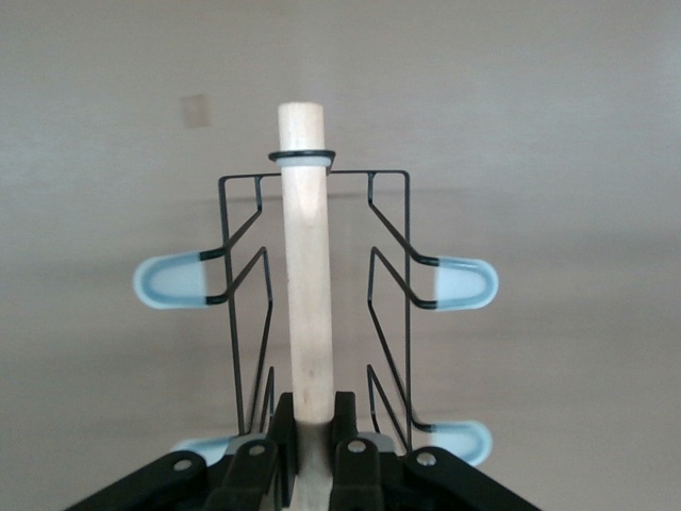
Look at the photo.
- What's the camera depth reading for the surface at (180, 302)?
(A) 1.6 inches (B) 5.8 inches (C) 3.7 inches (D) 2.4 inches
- B
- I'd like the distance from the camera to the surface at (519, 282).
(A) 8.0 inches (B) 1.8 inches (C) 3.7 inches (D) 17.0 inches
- D
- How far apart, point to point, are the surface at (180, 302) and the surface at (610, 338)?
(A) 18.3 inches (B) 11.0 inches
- A
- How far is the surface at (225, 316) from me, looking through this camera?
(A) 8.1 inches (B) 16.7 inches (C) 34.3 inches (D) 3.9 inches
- B
